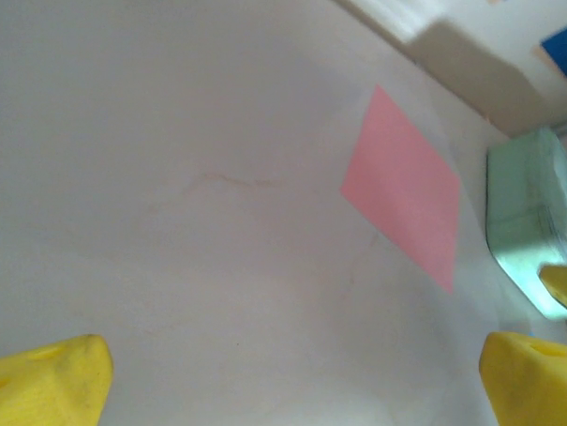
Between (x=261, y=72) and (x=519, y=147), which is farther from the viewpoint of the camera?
(x=519, y=147)

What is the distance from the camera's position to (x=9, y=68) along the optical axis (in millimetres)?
207

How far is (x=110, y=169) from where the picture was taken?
224 millimetres

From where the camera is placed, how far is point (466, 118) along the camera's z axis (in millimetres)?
628

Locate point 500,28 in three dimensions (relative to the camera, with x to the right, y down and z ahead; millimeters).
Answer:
(334, -283, 558)

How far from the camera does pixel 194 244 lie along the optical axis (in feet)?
0.798

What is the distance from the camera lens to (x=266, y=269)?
0.273m

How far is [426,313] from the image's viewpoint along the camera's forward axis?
0.383 m

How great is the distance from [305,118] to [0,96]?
9.27 inches

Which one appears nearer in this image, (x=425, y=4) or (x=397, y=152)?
(x=397, y=152)

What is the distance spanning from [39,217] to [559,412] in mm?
222

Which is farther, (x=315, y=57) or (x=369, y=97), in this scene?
(x=369, y=97)

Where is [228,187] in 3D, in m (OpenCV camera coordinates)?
(-0.041, -0.019, 0.274)

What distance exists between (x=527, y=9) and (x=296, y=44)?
0.390m

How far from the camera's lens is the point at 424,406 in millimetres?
336

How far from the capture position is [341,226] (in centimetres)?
34.0

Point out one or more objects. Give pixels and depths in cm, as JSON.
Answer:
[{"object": "sheet", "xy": [405, 192], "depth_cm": 42.9}]

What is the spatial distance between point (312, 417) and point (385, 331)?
11.1 centimetres
